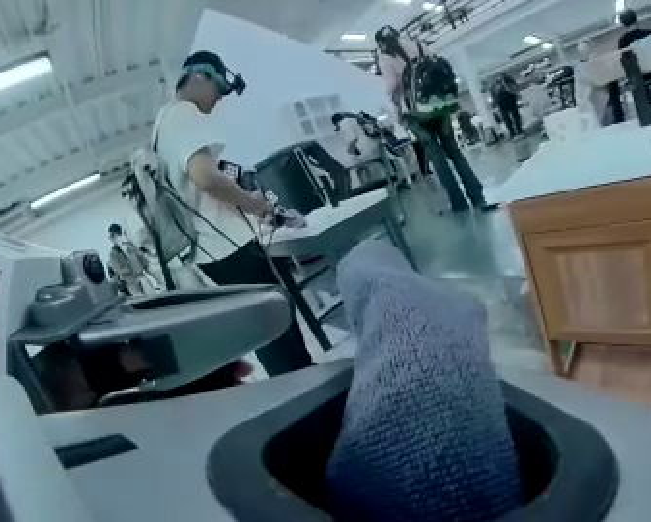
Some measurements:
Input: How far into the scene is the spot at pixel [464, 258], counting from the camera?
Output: about 1.39 m
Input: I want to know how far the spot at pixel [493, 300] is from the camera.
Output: about 1.11 m
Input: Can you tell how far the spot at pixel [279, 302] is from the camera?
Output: about 0.16 m
